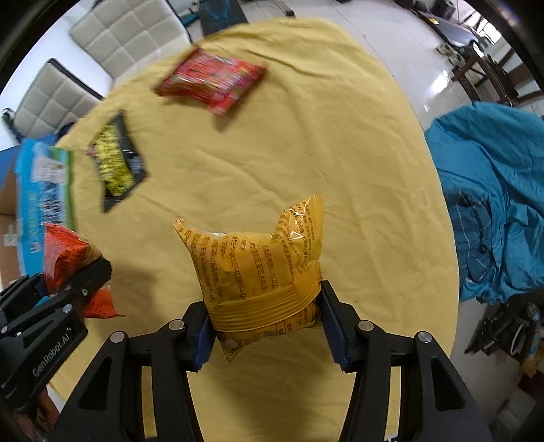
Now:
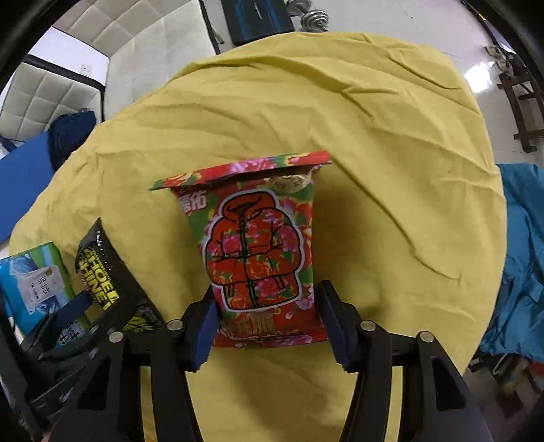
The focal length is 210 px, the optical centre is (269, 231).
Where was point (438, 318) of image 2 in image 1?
[353, 105]
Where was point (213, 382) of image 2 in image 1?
[178, 217]
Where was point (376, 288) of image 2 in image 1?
[291, 87]
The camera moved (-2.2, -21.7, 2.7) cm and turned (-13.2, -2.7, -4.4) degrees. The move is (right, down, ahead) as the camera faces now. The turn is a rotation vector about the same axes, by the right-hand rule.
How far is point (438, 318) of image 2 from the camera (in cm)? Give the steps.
Same point in image 1: (353, 105)
Lens distortion: too large to triangulate
Depth by eye ≈ 10.6 cm
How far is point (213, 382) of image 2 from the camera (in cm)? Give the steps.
Same point in image 1: (178, 217)
Lens distortion: too large to triangulate
Depth by eye ≈ 16.4 cm
